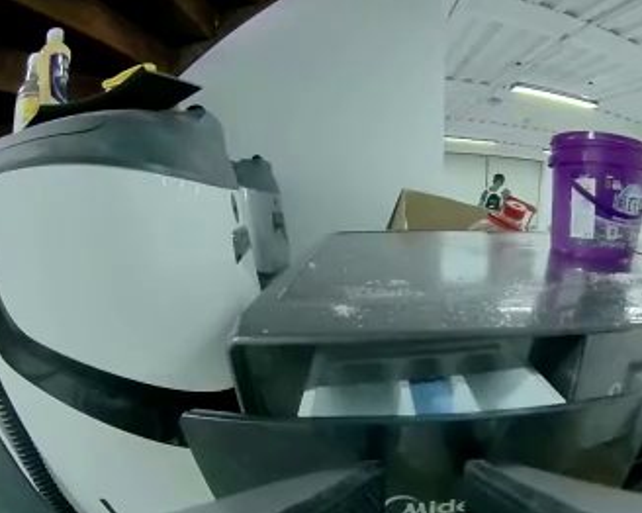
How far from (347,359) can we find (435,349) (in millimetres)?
50

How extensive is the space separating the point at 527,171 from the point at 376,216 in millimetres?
5300

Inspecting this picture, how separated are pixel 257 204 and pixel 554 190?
0.994 metres

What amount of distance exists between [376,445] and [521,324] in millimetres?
112

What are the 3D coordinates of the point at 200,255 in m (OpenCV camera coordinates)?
(-0.169, -0.004, 0.434)

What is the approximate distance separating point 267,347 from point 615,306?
0.805ft

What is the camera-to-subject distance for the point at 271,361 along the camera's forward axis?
0.550 ft

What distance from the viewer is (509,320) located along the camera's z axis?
0.146 m

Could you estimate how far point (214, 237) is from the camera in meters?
0.473

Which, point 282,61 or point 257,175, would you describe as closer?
point 257,175

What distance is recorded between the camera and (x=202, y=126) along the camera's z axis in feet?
1.612

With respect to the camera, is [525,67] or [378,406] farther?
[525,67]

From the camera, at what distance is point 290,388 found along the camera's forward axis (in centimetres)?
17.1

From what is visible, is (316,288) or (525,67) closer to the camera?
(316,288)

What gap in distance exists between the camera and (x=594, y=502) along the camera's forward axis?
33mm

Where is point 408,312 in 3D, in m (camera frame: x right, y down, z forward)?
(0.053, 0.034, 0.176)

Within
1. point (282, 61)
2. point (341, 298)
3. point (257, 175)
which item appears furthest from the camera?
point (282, 61)

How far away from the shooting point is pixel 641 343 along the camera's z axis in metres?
0.111

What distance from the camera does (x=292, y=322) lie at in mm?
181

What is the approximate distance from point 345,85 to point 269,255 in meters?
0.973

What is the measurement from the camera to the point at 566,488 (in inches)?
1.68

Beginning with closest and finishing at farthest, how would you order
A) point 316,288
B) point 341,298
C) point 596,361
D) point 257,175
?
point 596,361, point 341,298, point 316,288, point 257,175

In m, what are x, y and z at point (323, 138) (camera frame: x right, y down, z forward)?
(-0.004, -0.591, 1.510)
